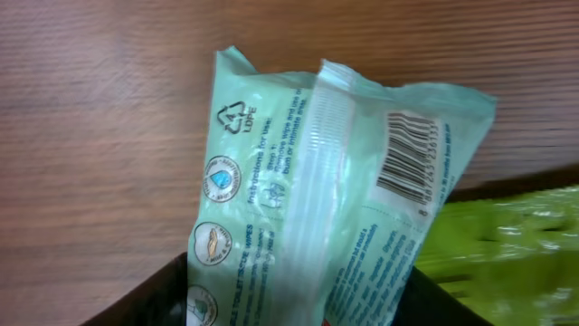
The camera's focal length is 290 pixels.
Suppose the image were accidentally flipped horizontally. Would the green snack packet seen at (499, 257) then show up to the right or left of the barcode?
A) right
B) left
B)
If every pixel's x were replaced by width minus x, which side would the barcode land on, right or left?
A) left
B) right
A)
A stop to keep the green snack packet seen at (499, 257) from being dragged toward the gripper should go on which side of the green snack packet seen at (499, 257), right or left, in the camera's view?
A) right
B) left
B)
